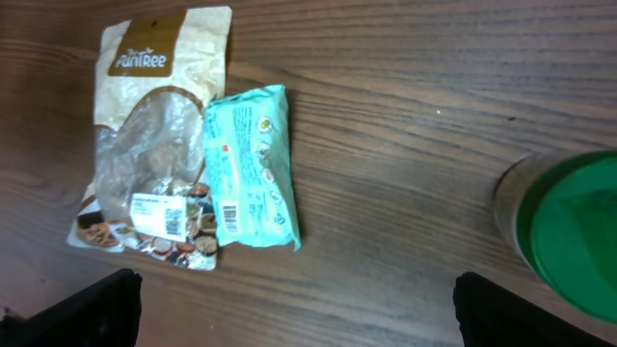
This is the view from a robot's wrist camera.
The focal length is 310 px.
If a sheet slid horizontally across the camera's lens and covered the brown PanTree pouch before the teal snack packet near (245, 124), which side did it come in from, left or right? left
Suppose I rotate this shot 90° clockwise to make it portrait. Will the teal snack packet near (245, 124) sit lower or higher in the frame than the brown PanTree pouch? lower
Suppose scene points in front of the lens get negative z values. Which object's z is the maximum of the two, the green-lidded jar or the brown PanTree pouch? the green-lidded jar
